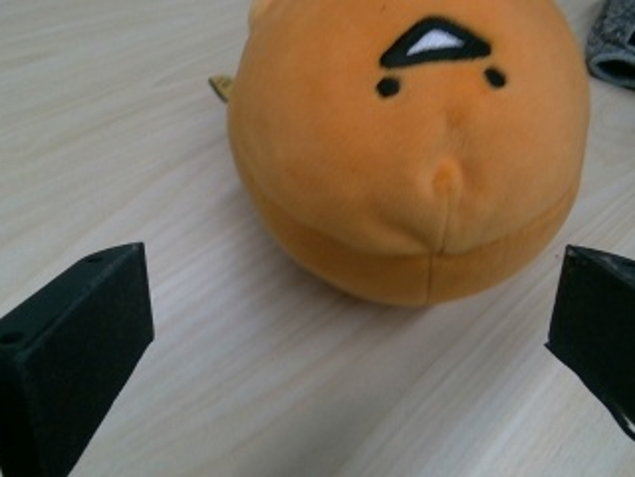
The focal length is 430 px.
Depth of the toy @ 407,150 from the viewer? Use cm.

Estimated at 11.4 centimeters.

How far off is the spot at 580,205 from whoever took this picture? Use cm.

Close to 22.5 centimeters.

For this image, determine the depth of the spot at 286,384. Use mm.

156 millimeters from the camera.

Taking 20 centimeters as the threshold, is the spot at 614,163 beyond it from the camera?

yes

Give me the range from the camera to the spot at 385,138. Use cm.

Estimated at 11.5 centimeters.

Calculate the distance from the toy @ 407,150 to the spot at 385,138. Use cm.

approx 0.7 centimeters

